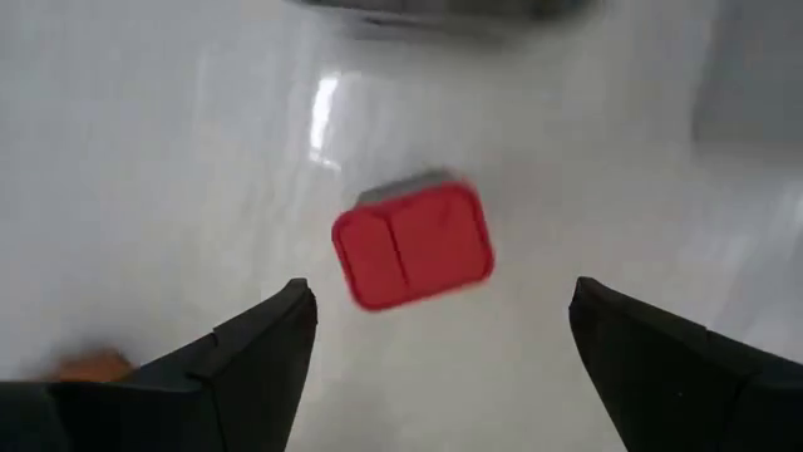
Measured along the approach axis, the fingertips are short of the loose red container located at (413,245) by 6.5 centimeters.
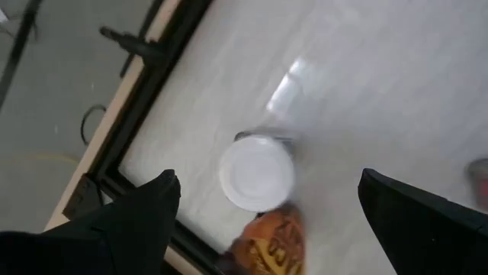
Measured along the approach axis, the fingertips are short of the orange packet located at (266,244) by 4.5 centimeters.
